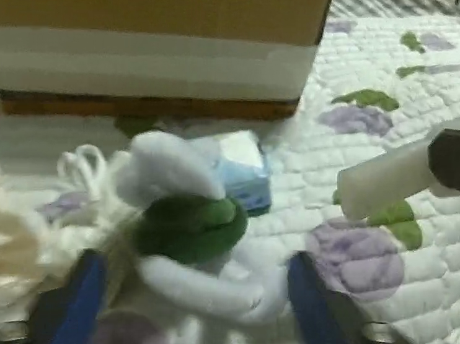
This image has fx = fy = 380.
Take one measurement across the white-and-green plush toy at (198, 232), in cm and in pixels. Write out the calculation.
Actual size ~ 4.0 cm
Edges: (139, 273), (240, 204)
Size in pixels = sqrt((240 - 139)**2 + (273 - 204)**2) = 122 px
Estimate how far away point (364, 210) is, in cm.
10.9
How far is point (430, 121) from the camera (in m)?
0.207
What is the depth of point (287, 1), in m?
0.197
